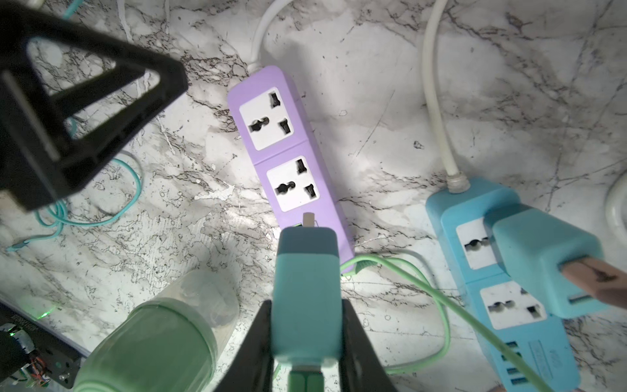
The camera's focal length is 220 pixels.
Question: Depth reading at the spot at pixel (285,42)?
Answer: Estimated at 7.0 inches.

Question: What's the depth to the spot at pixel (331,261)?
Answer: About 3.3 inches from the camera.

Question: What's the depth of the spot at pixel (269,293) in this frame?
Answer: The spot at pixel (269,293) sits about 9.3 inches away.

Question: which is deeper the spot at pixel (260,338) or the spot at pixel (200,358)
Answer: the spot at pixel (200,358)

Question: What's the camera depth reading for the spot at pixel (428,129)?
Answer: About 6.7 inches.

Question: Depth estimate for the spot at pixel (441,235), please.
Answer: The spot at pixel (441,235) sits about 6.6 inches away.

